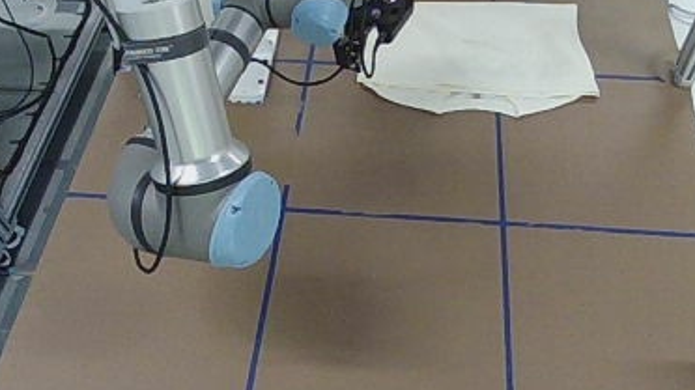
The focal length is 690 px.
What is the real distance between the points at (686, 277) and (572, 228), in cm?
20.4
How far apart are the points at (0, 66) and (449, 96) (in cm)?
190.9
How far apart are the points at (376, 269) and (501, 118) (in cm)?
44.2
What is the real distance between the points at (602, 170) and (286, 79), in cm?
66.3
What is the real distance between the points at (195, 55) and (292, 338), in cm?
53.0
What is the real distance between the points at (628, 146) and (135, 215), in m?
0.954
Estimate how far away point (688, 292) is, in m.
1.158
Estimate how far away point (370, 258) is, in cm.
119.2
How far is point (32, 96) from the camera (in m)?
2.428
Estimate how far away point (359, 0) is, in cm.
111.5
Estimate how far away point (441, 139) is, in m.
1.356
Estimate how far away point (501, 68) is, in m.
1.460
